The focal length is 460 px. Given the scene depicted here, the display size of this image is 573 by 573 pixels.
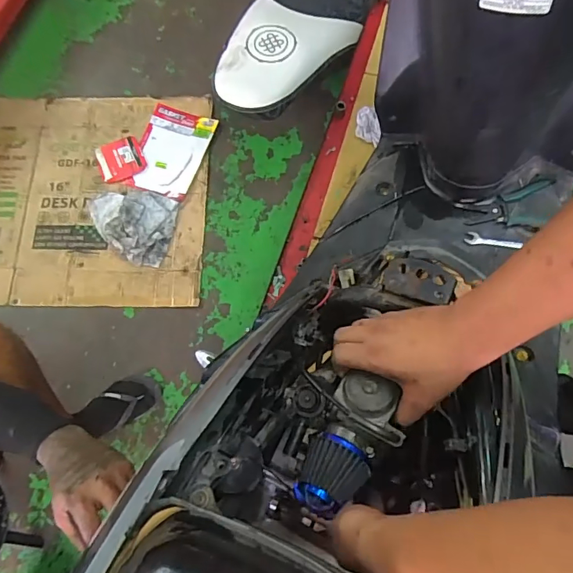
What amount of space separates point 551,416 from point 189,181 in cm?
103.4

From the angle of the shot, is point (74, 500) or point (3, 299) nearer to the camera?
point (74, 500)

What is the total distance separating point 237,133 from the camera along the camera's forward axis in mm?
1316

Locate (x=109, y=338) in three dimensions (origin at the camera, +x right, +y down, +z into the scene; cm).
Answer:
(-45.1, 13.2, 116.6)

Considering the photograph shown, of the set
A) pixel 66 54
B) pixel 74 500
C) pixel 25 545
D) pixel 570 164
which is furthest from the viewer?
pixel 66 54

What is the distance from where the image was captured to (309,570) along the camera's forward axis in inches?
13.29

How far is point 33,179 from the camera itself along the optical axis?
4.252 feet

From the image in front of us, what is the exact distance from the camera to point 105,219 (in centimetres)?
124.7

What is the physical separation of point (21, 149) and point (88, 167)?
0.22m

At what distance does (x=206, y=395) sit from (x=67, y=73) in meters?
1.37

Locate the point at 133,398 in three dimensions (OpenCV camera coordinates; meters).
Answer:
(-0.357, 0.262, 1.072)

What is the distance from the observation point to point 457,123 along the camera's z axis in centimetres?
69.4

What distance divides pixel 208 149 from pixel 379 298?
37.33 inches

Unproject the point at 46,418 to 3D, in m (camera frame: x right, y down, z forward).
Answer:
(-0.331, 0.181, 0.630)

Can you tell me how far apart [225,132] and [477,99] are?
81.6 cm

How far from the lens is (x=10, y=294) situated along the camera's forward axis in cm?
120.3

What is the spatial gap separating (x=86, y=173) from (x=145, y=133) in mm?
200

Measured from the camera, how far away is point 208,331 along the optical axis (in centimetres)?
115.4

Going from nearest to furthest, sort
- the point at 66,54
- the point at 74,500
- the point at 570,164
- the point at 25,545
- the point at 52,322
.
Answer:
the point at 74,500
the point at 570,164
the point at 25,545
the point at 52,322
the point at 66,54

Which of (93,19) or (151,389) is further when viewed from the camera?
(93,19)

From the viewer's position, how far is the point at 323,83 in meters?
1.29

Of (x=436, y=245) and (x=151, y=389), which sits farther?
(x=151, y=389)

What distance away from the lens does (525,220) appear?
774mm
